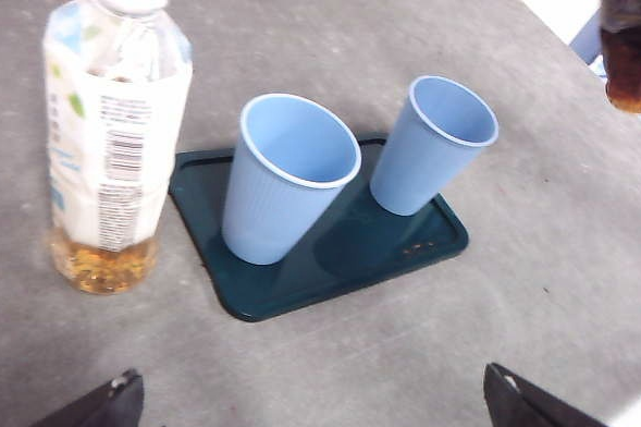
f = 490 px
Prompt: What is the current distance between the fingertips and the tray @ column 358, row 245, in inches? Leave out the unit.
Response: 12.7

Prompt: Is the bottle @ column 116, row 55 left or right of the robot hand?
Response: left

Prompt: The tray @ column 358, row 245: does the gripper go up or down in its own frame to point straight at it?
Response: down

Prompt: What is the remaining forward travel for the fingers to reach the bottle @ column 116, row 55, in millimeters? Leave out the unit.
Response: 119

